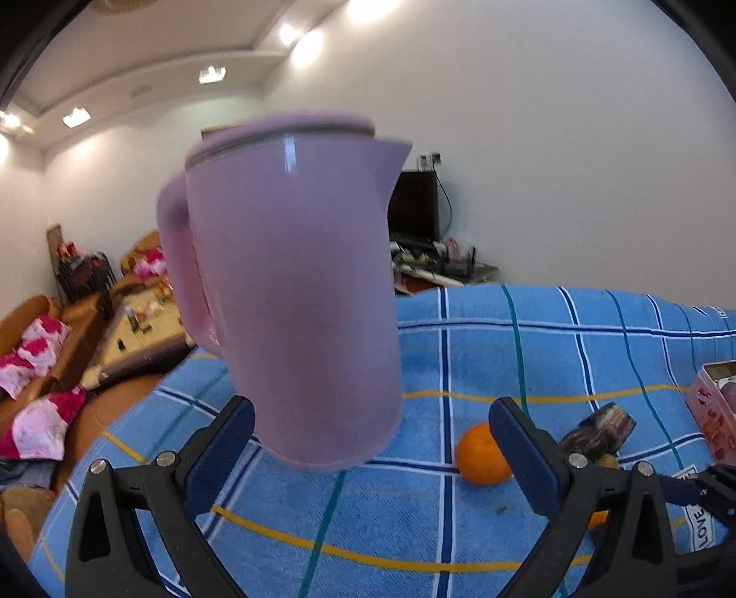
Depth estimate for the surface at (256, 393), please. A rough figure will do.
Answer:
Roughly 14 centimetres.
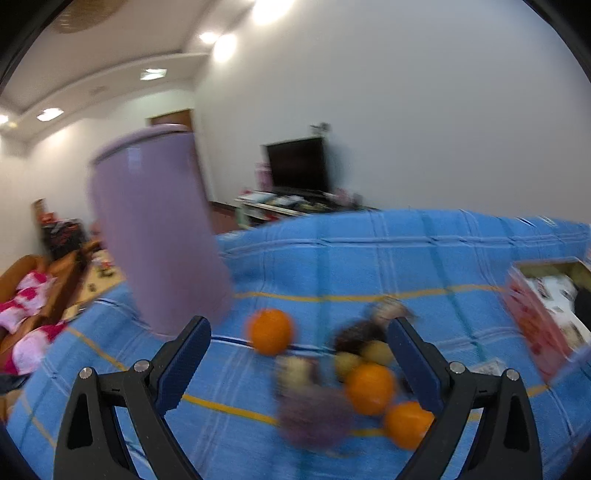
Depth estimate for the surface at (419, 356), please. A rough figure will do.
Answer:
Roughly 7 centimetres.
